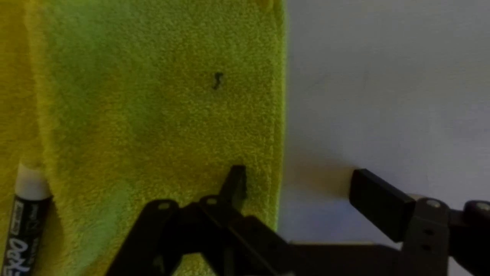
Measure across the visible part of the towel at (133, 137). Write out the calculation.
Actual size ≈ 13.0 cm
Opposite edges: (40, 137), (282, 137)
Apparent size = 282 - 40 = 242 px
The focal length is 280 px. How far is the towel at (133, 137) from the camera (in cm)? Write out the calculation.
Distance = focal length × actual size / apparent size = 280 × 13.0 / 242 = 15.0 cm
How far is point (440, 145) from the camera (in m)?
0.151
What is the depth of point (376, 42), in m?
0.137
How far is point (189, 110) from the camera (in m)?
0.149
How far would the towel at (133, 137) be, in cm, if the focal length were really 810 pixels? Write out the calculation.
Distance = focal length × actual size / apparent size = 810 × 13.0 / 242 = 43.5 cm
